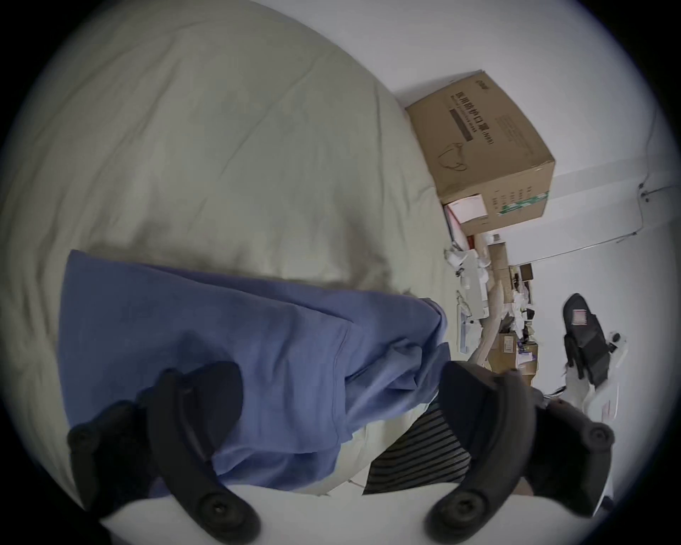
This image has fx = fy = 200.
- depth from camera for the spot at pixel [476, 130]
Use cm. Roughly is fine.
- It's roughly 31 centimetres from the lens.
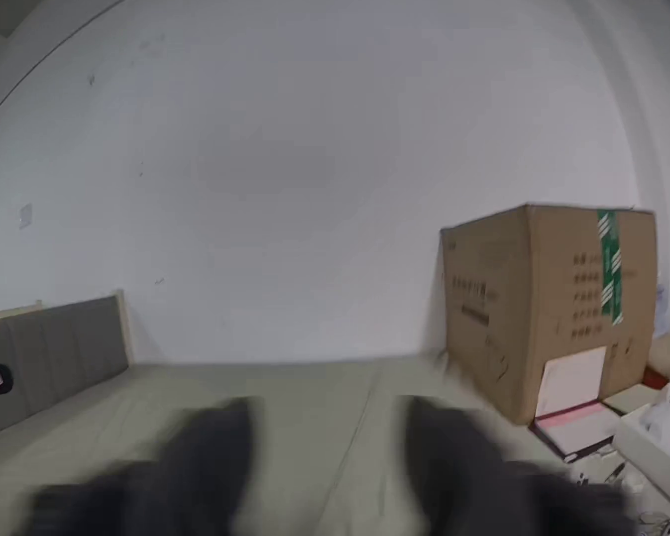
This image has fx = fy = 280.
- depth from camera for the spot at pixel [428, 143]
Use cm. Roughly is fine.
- It's roughly 109 centimetres from the lens.
